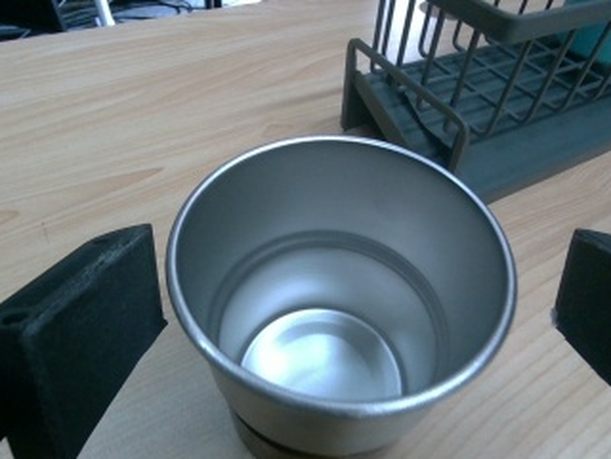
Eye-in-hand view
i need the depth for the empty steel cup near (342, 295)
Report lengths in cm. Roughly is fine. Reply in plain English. The z-distance from the camera to the empty steel cup near (342, 295) is 16 centimeters.
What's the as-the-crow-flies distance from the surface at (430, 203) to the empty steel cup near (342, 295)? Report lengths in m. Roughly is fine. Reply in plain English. The actual distance between the surface at (430, 203) and the empty steel cup near (342, 295) is close to 0.06 meters.
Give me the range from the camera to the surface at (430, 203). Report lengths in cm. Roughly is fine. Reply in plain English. Measured from the camera, the surface at (430, 203) is 12 centimeters away.
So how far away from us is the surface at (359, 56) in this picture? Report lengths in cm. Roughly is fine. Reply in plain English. From where the picture was taken, the surface at (359, 56) is about 33 centimeters away.
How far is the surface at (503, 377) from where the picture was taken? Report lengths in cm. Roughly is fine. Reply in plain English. The surface at (503, 377) has a depth from the camera of 16 centimeters.
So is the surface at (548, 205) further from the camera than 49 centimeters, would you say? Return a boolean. false
